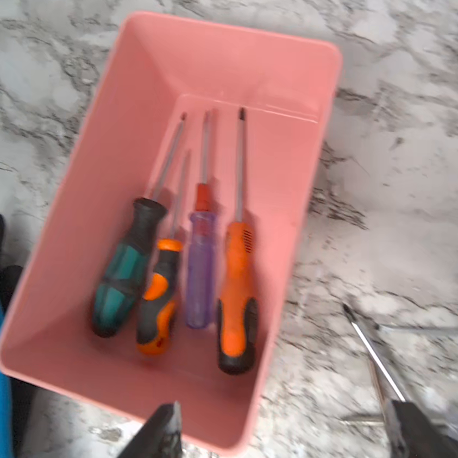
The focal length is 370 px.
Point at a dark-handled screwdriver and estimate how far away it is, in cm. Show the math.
Pixel: (120, 286)
Edges: (100, 336), (176, 146)
Size in pixels = √((176 - 100)² + (336 - 146)²) = 205 px
Real size ≈ 15.1 cm
Depth = focal length · real size / size in pixels = 370 · 15.1 / 205 = 27.3 cm
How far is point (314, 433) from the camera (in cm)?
25.6
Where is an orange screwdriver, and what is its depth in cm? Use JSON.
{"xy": [236, 306], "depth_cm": 25.3}
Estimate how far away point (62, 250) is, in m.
0.24
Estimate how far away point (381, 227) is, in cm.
28.3
